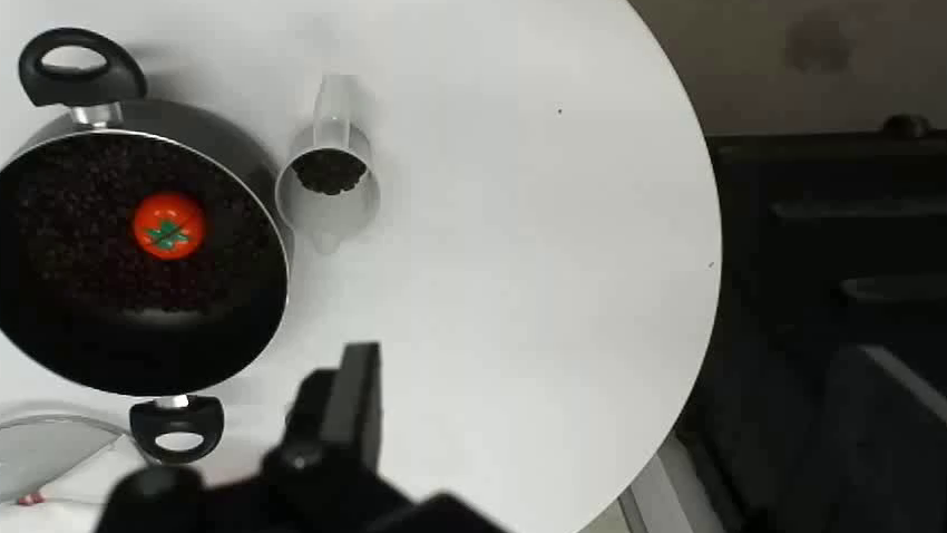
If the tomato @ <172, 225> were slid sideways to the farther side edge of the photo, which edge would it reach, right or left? right
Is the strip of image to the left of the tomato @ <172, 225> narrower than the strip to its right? yes
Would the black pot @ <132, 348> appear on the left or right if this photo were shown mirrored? right
